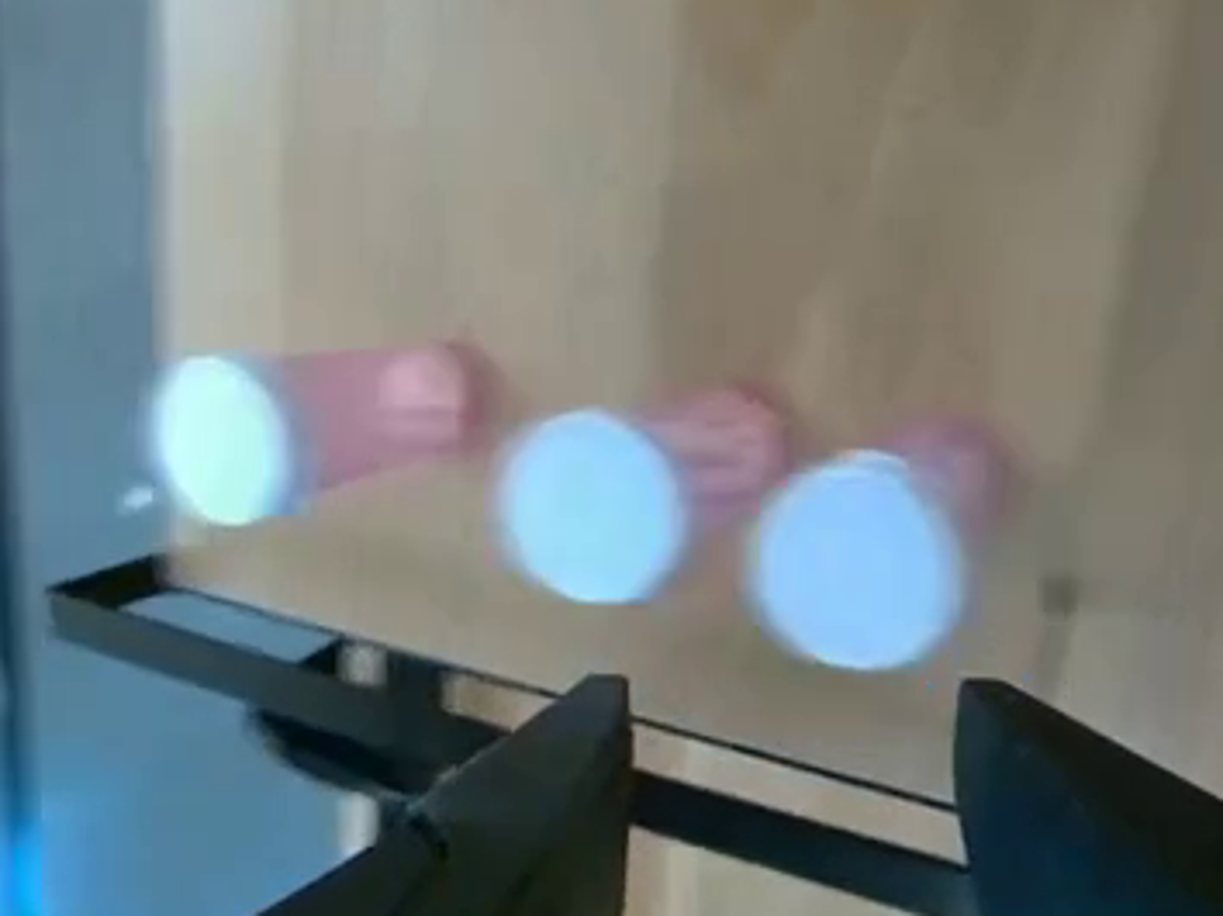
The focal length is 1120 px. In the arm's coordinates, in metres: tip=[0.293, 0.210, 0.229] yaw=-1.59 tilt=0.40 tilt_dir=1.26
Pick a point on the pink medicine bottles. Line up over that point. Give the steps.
Pink medicine bottles: at (592, 502)
Spot straight below the gripper: (898, 629)
Offset right in the picture: about -0.040 m
Offset up in the picture: about 0.014 m
Picture right, in the arm's axes = (cos(yaw), sin(yaw)) = (cos(-1.59), sin(-1.59)) = (-0.019, -1.000)
Picture up, in the arm's axes = (-sin(yaw), cos(yaw)) = (1.000, -0.019)
Move = offset right * picture right + offset up * picture up = -0.040 * (-0.019, -1.000) + 0.014 * (1.000, -0.019) = (0.015, 0.040) m
New position = tip + move = (0.293, 0.210) + (0.015, 0.040) = (0.308, 0.250) m
Length of the move = sqrt(0.015^2 + 0.040^2) = 0.043 m
Lined up already (within 0.02 m)? 0.043 >= 0.02, so no
